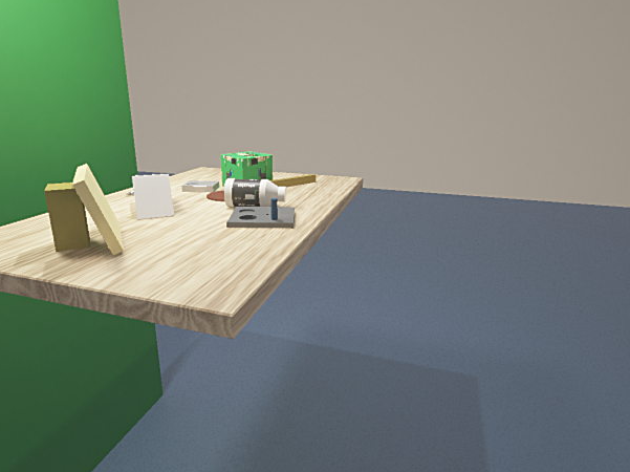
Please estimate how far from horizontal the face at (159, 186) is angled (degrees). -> approximately 61°
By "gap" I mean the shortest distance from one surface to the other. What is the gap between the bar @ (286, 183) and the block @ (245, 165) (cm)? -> approximately 1 centimeter
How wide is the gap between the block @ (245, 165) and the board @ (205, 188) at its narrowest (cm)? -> approximately 1 centimeter
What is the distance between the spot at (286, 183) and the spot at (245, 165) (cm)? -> approximately 12 centimeters
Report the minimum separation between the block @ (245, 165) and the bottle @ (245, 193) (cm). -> approximately 10 centimeters
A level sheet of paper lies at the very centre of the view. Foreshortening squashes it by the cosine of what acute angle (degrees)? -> approximately 71°
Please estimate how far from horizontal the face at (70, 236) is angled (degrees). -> approximately 90°
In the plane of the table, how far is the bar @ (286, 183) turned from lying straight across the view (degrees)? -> approximately 42°
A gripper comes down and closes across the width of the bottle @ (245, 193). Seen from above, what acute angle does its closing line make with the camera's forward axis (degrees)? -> approximately 5°
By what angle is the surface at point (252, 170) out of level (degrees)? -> approximately 90°
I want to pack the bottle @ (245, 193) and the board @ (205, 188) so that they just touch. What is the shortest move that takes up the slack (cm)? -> approximately 11 centimeters
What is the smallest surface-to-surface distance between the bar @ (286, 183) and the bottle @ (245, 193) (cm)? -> approximately 12 centimeters
